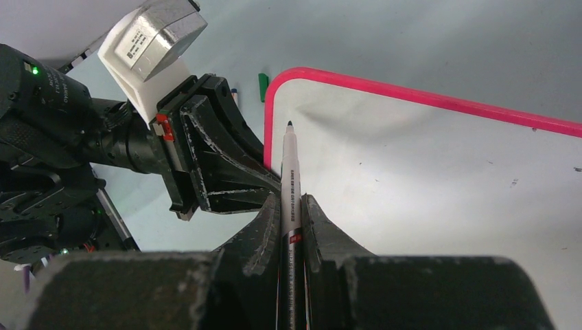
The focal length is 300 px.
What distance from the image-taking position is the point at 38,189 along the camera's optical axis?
23.3 cm

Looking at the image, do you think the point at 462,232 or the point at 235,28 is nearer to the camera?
the point at 462,232

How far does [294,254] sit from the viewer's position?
0.348 feet

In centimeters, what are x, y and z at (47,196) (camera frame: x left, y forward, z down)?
(20.2, 23.9, 2.4)

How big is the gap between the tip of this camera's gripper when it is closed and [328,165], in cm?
7.6

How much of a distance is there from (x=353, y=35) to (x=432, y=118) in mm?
304

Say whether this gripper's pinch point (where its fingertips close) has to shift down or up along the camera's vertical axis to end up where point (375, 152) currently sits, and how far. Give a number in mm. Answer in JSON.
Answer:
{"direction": "up", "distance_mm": 27}

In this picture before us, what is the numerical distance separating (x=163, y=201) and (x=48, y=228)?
0.131 metres

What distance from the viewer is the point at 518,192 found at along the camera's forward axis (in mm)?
184

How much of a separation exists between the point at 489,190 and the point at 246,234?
0.562 feet

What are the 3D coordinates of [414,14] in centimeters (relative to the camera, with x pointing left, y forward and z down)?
(-17.5, 42.1, -21.8)

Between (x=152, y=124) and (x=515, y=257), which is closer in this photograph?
(x=152, y=124)

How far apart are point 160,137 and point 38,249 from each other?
252mm

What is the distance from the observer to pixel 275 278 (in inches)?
3.71

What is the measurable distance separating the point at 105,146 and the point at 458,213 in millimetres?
270

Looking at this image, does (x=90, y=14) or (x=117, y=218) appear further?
(x=90, y=14)

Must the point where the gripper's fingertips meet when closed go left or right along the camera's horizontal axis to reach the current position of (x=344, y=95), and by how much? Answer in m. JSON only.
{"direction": "right", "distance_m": 0.032}

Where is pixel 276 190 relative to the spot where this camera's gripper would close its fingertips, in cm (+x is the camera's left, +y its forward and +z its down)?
(1.3, 8.7, 0.2)

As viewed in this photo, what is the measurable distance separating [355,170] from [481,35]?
0.341m

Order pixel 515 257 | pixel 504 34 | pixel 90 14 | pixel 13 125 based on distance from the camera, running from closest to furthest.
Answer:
pixel 13 125, pixel 515 257, pixel 504 34, pixel 90 14

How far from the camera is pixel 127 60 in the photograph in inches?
6.53

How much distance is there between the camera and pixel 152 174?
0.431 meters

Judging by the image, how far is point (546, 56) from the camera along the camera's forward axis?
1.269ft

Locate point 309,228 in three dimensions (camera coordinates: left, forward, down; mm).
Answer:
(-6, 104, 22)

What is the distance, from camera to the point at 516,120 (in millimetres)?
159

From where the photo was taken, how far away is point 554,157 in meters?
0.165

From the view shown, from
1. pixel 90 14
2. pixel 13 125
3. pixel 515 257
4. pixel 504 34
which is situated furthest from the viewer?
pixel 90 14
